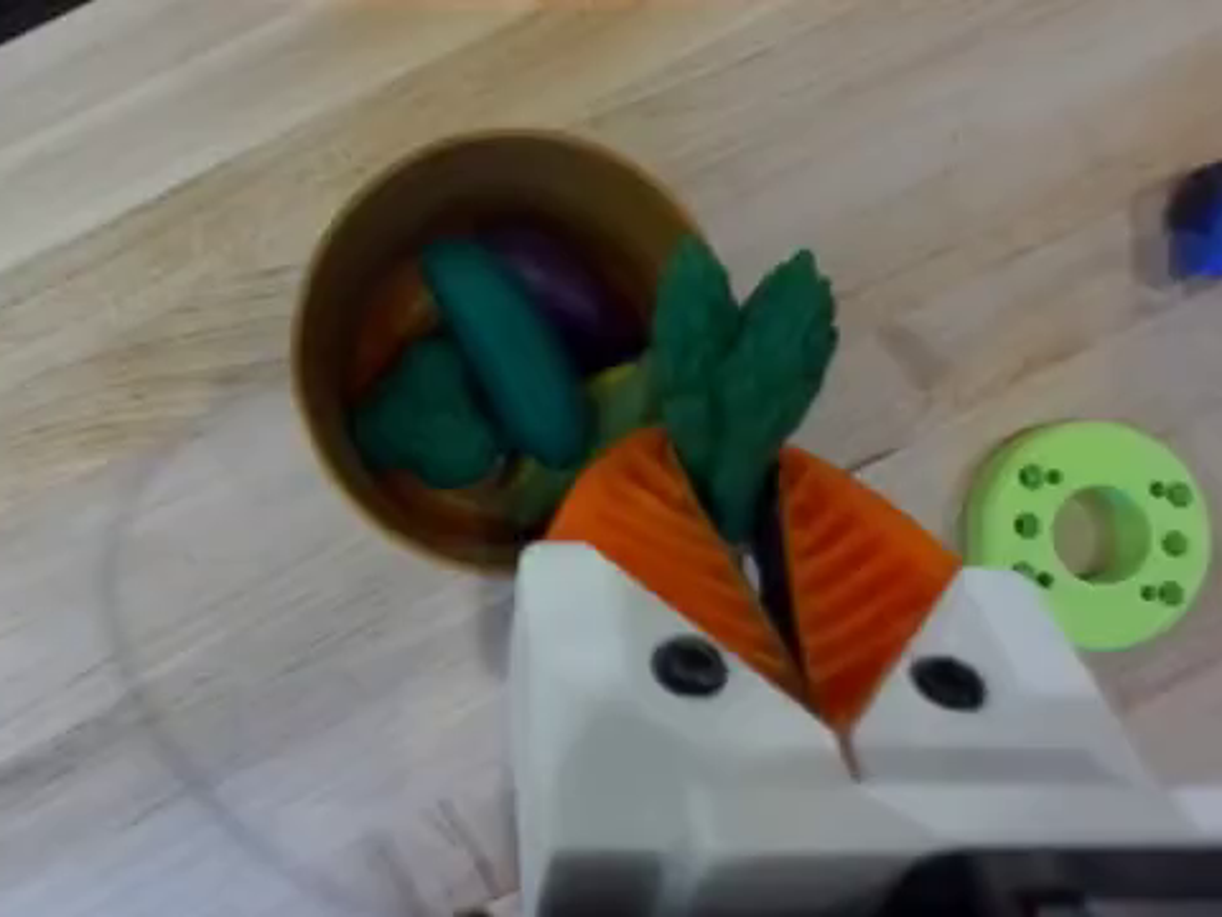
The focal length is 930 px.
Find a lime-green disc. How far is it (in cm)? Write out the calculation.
Location: (1090, 469)
Edge pixels: (998, 450), (1193, 601)
Span in the image = √((1193 − 998)² + (601 − 450)²) = 247 px
Real span ≈ 9.5 cm
Depth = focal length × real span ÷ span in the image = 930 × 9.5 ÷ 247 = 35.8 cm
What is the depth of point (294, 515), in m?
0.399
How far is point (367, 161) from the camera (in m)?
0.420
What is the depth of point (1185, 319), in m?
0.410
